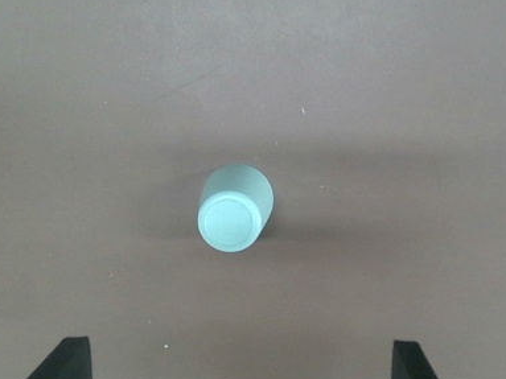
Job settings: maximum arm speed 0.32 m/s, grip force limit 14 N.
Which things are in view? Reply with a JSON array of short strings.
["mint cup", "two dark gripper fingers", "grey-brown surface"]

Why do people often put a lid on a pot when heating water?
A lid keeps heat in, so the water boils sooner.

Looking at the image, how far left or right of the fingertips is the mint cup at <233, 213>? No need to be exact. Reply in plain English.
Roughly 28 millimeters to the left for the mint cup at <233, 213>.

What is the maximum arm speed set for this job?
0.32 m/s

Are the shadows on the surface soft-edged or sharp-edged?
Soft-edged

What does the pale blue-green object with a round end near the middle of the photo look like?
An upside-down cup

